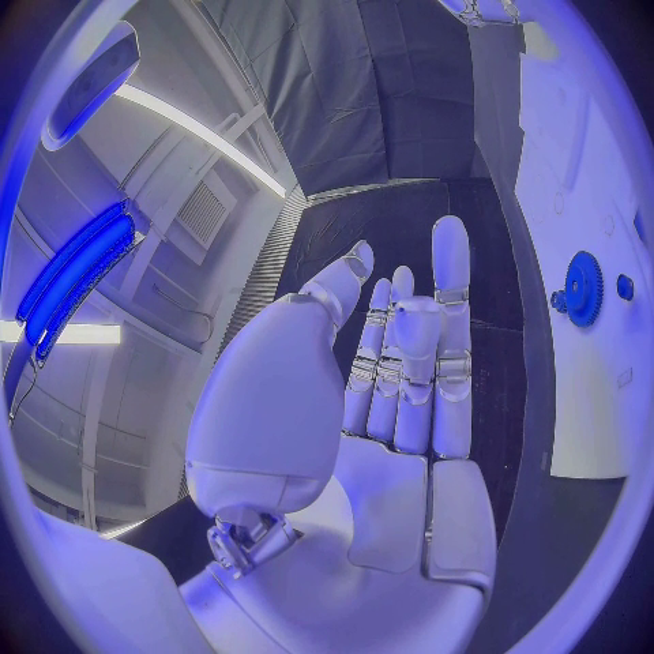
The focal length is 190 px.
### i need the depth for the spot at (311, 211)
1.31 metres

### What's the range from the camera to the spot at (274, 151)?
1.96 metres

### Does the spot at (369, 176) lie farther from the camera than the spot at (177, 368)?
no

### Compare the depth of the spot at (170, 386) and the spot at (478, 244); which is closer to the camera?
the spot at (478, 244)

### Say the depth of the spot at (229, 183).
1.59 metres

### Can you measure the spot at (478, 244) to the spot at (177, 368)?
2.23 metres

